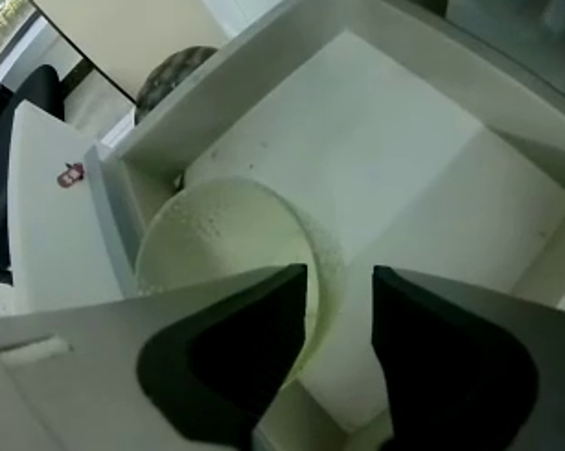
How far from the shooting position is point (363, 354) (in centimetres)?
17.8

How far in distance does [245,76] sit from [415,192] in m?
0.153

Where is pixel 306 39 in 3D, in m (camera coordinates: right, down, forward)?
(0.014, -0.149, 0.193)

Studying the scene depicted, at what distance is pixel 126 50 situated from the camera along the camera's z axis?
0.875 metres

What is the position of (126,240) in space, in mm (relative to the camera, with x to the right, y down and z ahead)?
(-88, 12, 160)

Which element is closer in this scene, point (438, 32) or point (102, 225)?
point (438, 32)

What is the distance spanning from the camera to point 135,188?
0.630 ft

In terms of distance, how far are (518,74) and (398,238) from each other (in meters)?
0.123

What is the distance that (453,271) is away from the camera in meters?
0.158

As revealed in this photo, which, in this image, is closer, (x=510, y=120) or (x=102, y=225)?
(x=510, y=120)

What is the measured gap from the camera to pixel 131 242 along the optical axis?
162mm

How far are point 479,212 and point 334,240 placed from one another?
98mm

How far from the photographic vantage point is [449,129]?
0.531 feet

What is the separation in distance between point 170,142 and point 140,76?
1.054 meters

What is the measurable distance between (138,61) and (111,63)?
0.351 feet

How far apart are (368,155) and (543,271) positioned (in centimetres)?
13.3

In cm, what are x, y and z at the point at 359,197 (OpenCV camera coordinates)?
(5.2, -1.7, 18.6)

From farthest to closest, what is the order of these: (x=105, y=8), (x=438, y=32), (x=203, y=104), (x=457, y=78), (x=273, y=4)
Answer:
1. (x=105, y=8)
2. (x=273, y=4)
3. (x=203, y=104)
4. (x=457, y=78)
5. (x=438, y=32)

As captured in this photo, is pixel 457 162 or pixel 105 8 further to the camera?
pixel 105 8

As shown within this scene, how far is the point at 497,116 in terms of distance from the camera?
0.132 m

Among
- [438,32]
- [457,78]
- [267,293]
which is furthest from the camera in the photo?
[457,78]

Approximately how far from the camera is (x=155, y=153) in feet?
0.692

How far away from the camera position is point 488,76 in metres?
0.111
